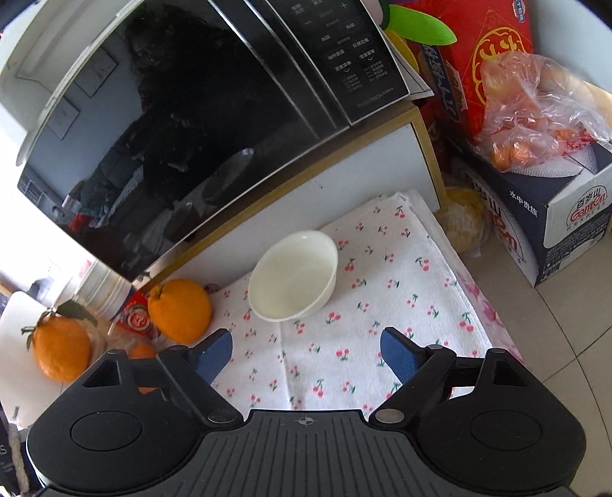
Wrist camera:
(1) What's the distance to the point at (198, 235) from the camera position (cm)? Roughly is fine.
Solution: 41 cm
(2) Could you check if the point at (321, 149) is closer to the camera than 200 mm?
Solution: no
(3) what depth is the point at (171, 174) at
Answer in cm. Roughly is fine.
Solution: 28 cm
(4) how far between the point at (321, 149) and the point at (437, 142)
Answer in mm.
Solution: 382 mm
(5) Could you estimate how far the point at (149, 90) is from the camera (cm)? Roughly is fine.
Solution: 21 cm
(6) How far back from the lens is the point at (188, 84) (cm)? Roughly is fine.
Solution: 22 cm
